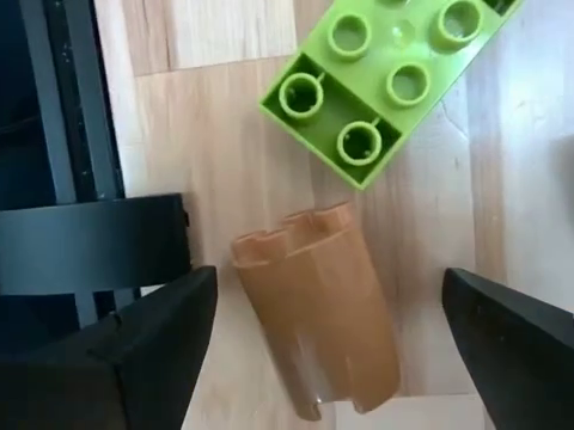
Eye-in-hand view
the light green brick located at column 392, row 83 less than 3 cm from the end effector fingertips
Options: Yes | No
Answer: No
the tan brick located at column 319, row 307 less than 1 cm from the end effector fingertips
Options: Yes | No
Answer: No
